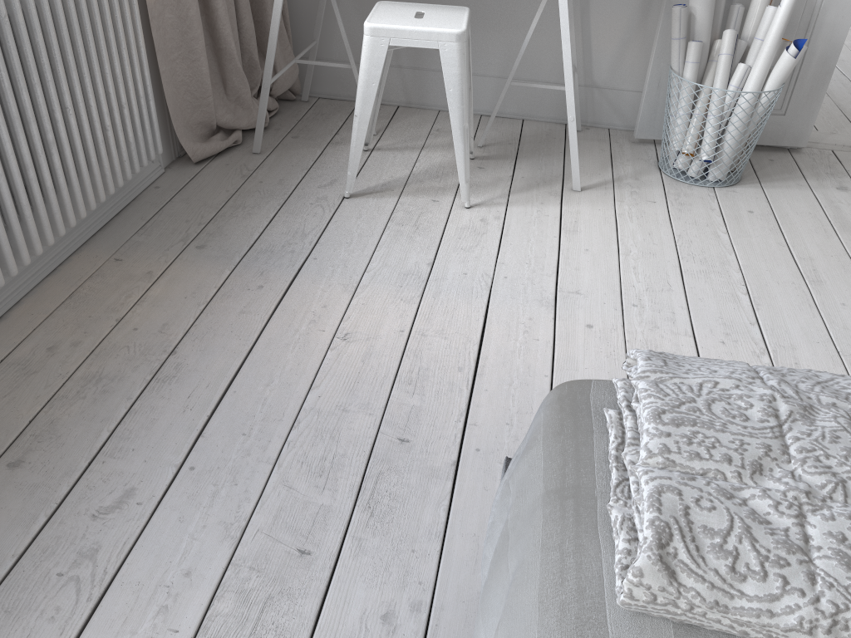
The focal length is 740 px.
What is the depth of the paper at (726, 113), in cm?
255.4
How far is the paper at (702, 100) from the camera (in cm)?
253.9
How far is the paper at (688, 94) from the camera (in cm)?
253.1
